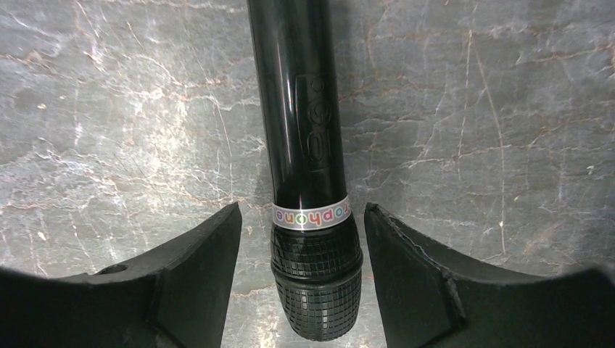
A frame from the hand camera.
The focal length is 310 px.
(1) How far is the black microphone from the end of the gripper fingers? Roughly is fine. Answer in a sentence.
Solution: Distance from the claw tips to the black microphone is estimated at 1 inch.
